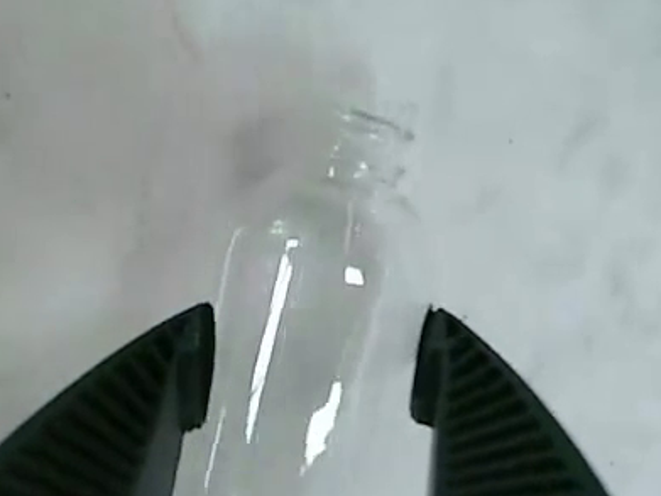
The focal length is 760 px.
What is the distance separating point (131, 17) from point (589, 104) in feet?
0.289

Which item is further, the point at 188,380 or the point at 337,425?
the point at 337,425

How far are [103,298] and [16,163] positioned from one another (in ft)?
0.108

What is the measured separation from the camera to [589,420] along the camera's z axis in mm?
165

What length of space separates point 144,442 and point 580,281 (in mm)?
96

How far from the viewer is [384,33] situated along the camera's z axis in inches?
5.67

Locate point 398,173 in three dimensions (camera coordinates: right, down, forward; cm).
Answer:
(1.3, -1.5, 15.1)

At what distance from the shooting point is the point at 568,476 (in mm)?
97

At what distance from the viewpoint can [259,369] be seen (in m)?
0.162

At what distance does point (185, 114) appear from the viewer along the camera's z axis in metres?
0.148

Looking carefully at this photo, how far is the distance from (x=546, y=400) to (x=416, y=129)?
0.063 meters

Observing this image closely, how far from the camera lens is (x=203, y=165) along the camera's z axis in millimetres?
151

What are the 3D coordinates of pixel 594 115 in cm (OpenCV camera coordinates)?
(5.0, -2.5, 14.9)

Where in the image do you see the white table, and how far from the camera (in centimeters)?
(597,51), 14.6 centimeters

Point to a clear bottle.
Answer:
(294, 356)

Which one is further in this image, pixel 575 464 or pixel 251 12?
pixel 251 12

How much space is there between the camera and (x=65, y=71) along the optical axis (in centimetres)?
14.6

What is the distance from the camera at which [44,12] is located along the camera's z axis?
0.143m
